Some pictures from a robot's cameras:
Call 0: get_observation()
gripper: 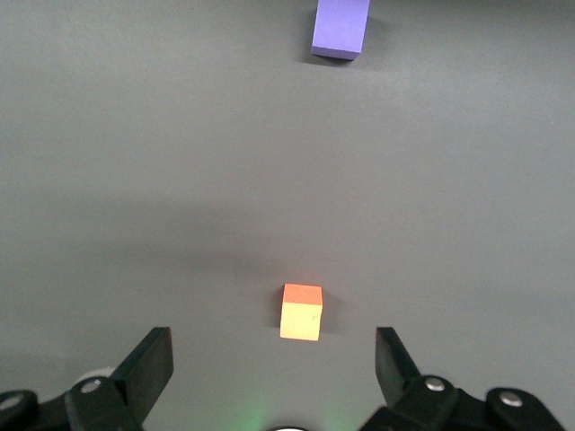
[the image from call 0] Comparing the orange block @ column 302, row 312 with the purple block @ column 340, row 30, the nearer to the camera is the purple block.
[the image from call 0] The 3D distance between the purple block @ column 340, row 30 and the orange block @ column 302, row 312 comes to 15 inches.
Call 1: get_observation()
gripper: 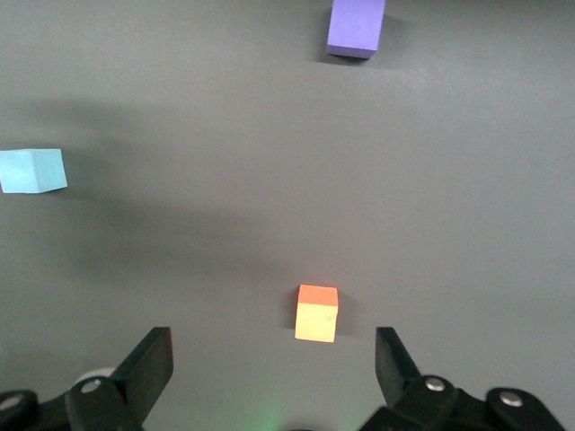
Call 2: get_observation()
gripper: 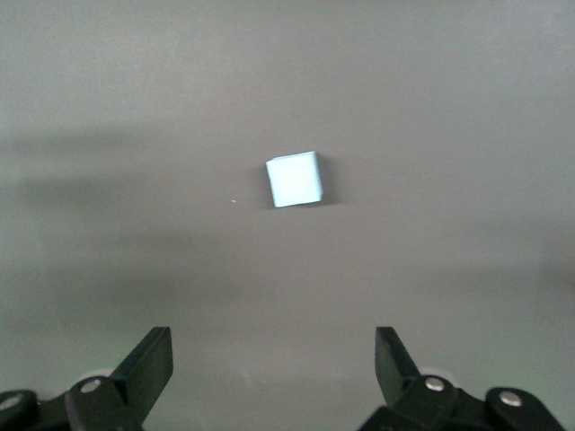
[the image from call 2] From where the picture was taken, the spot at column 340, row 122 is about 19 inches away.
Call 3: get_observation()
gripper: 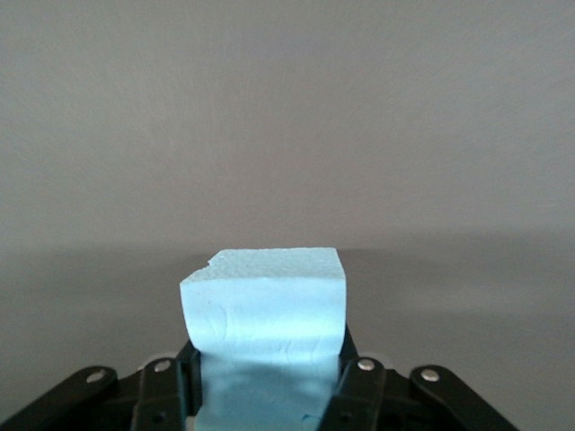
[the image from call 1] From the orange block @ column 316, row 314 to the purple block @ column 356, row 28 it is 15 inches.
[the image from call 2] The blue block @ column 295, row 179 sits 18 inches from the camera.
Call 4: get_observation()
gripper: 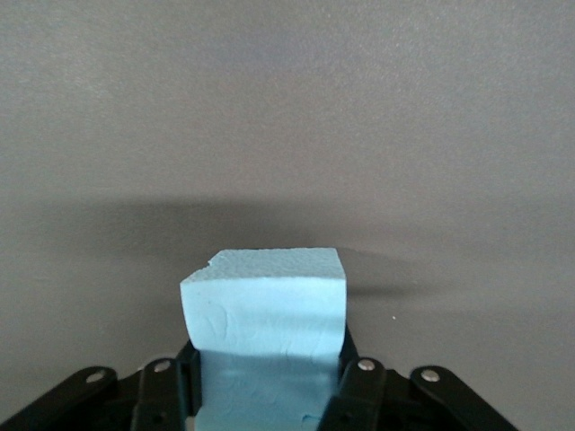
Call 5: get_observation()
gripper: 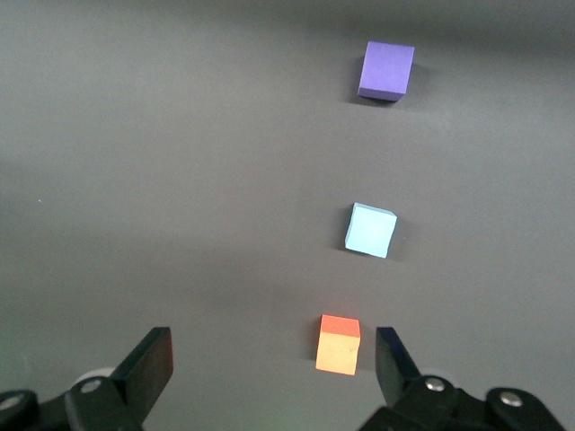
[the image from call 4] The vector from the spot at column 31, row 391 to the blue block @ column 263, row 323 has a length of 7 inches.
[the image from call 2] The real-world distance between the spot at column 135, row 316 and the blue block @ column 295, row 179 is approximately 15 inches.
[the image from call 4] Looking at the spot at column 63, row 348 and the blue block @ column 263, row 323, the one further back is the spot at column 63, row 348.
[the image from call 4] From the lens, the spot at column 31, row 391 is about 8 inches away.
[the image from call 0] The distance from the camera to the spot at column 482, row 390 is 24 inches.
